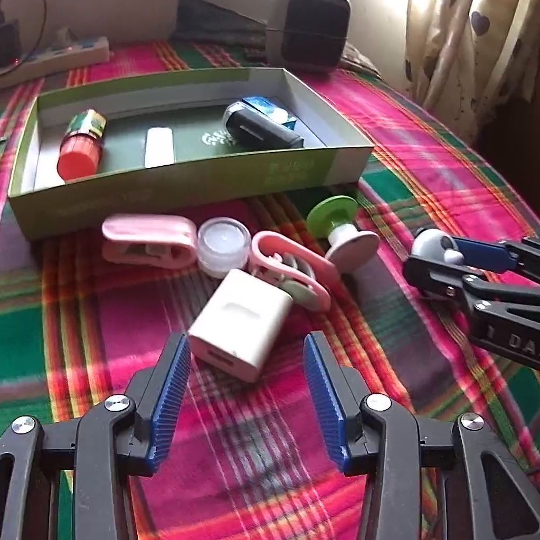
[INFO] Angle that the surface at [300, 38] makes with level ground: 85 degrees
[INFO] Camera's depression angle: 51 degrees
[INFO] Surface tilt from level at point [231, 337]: 4 degrees
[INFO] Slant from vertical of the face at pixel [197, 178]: 2 degrees
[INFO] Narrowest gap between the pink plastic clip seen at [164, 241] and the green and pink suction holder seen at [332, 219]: 6 centimetres
